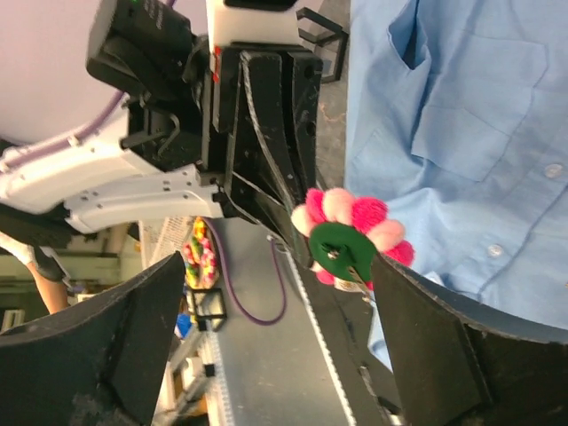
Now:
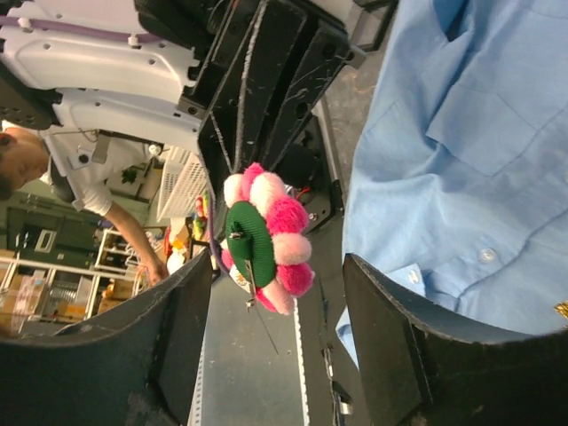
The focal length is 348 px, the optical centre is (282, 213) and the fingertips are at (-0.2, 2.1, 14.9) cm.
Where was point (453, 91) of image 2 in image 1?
[425, 112]
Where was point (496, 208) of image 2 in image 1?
[494, 208]
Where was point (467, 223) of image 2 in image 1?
[469, 225]
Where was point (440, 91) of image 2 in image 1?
[414, 113]
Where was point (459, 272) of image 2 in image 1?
[474, 271]
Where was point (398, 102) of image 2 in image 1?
[379, 128]
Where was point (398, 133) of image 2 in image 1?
[384, 156]
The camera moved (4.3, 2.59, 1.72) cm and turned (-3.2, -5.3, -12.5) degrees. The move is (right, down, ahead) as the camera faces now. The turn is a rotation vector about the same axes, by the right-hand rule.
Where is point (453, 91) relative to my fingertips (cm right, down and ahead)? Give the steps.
Same point in image 1: (425, 112)
Lens distortion: small
Corrected for the turn = (425, 112) rotated by (3.2, 5.3, 12.5) degrees = (489, 125)
Disparity in x = 489 − 453 = 36 px
Pixels from centre = 489 − 282 = 207 px
Depth = (focal length × move right − pixels from centre × move ahead) / disparity = (348 × 4.3 − 207 × 1.72) / 36 = (1496.4 − 356.04) / 36 = 1140.36 / 36 = 31.7 cm
Right of the camera ≈ 15.7 cm
Down from the camera ≈ -11.2 cm
Offset = (right, down, depth) − fingertips = (15.7, -11.2, 31.7) − (-0.2, 2.1, 14.9) = (15.9, -13.3, 16.8) cm
Is that point where the fingertips would close? no
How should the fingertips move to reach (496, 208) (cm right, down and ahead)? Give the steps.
Same point in image 1: (494, 208)
Lens distortion: small
Corrected for the turn = (494, 208) rotated by (3.2, 5.3, 12.5) degrees = (538, 240)
Disparity in x = 538 − 496 = 42 px
Pixels from centre = 538 − 282 = 256 px
Depth = (focal length × move right − pixels from centre × move ahead) / disparity = (348 × 4.3 − 256 × 1.72) / 42 = (1496.4 − 440.32) / 42 = 1056.08 / 42 = 25.1 cm
Right of the camera ≈ 15.6 cm
Down from the camera ≈ -0.4 cm
Offset = (right, down, depth) − fingertips = (15.6, -0.4, 25.1) − (-0.2, 2.1, 14.9) = (15.8, -2.5, 10.2) cm
Is that point where the fingertips would close? no
